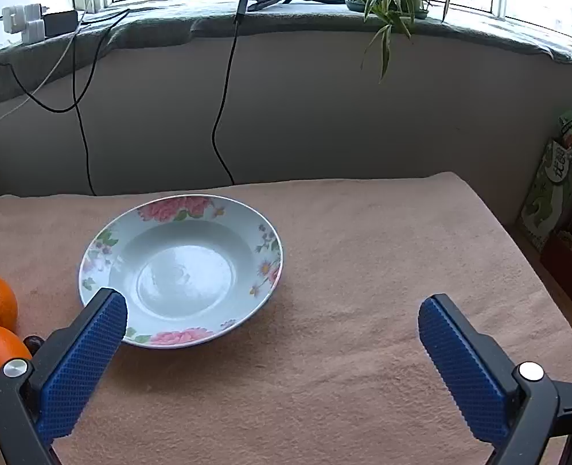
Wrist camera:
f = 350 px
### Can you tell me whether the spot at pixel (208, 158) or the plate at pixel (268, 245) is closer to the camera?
The plate at pixel (268, 245).

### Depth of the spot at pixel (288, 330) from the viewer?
About 27.1cm.

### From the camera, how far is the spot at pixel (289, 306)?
About 28.9cm.

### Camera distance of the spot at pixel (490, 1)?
About 107.2cm.

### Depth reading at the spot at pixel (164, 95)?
About 46.2cm.

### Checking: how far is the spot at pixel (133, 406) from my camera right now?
About 20.9cm.

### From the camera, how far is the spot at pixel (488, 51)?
About 47.2cm.

